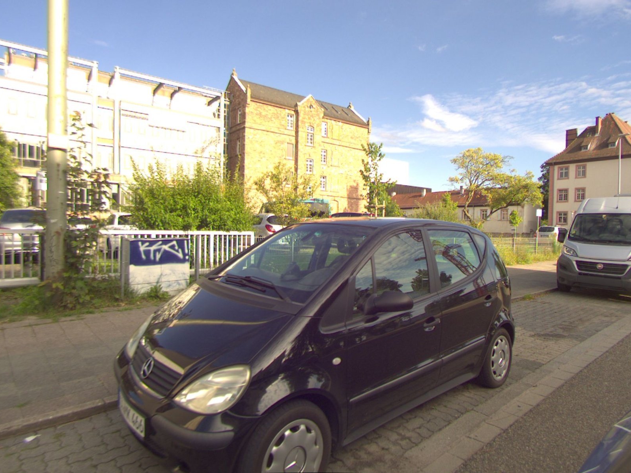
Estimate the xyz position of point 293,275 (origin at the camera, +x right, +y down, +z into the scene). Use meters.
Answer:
(-0.22, 0.37, 3.87)

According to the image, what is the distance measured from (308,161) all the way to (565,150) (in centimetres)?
3949

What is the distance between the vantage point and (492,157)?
17.7 metres

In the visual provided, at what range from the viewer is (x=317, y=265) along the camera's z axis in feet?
10.6

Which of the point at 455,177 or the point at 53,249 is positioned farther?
the point at 455,177

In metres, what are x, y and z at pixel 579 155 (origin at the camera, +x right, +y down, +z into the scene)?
(38.32, -11.40, 57.03)

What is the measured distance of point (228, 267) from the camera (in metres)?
3.37

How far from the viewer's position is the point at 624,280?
8704mm

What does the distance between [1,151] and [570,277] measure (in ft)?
112

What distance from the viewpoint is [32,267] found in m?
5.95

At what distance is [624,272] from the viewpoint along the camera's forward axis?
347 inches

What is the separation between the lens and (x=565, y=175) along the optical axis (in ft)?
203

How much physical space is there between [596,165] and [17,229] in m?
67.1

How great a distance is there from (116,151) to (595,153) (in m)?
62.6

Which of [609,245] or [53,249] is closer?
[53,249]

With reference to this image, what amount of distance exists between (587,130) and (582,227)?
6105cm

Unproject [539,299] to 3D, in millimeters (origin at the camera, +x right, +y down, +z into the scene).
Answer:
(4937, 1334, 8693)

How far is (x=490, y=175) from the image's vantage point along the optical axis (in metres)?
17.7

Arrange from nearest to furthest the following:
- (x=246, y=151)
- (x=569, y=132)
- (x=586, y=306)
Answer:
1. (x=586, y=306)
2. (x=246, y=151)
3. (x=569, y=132)

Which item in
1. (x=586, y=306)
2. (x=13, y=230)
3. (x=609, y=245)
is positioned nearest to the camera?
(x=13, y=230)

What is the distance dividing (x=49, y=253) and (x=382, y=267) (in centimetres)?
496

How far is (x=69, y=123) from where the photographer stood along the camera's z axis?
5.83 meters

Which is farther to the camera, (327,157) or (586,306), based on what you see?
(327,157)
